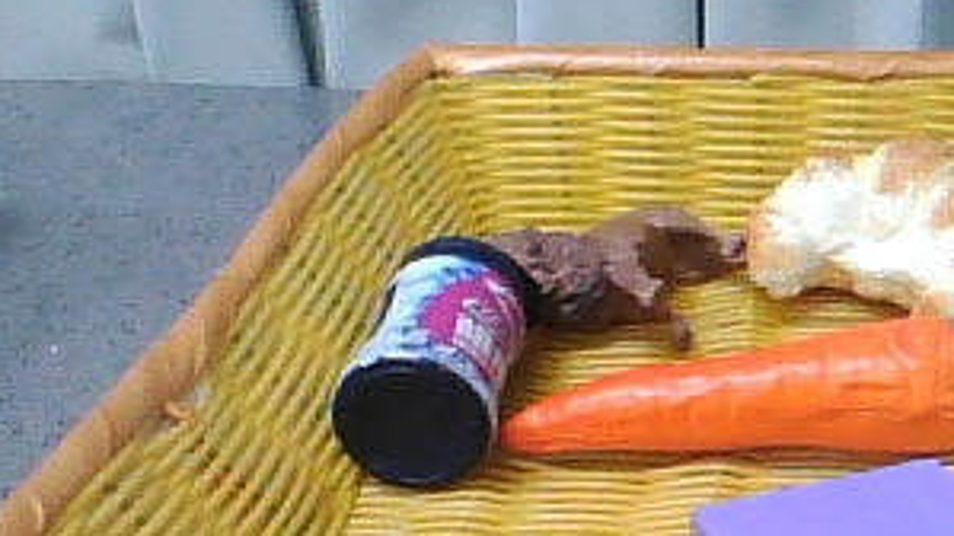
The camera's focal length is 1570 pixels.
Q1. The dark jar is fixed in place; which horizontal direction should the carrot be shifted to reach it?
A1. left

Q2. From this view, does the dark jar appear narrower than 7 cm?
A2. yep

